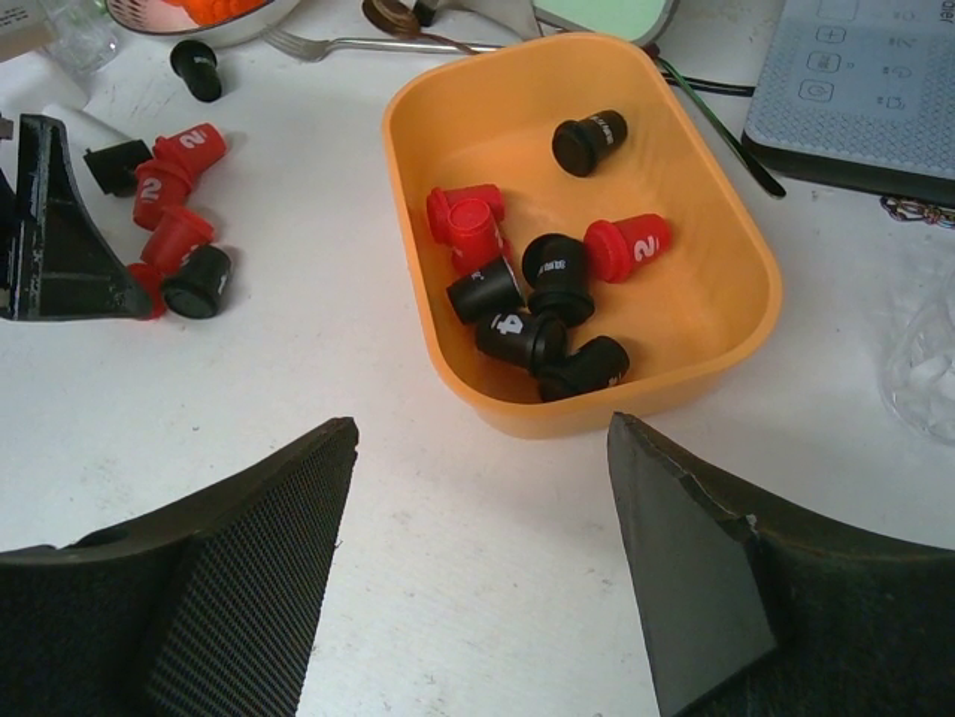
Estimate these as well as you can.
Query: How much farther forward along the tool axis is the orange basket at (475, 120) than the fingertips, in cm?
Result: 29.1 centimetres
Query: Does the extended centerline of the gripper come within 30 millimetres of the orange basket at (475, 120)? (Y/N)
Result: N
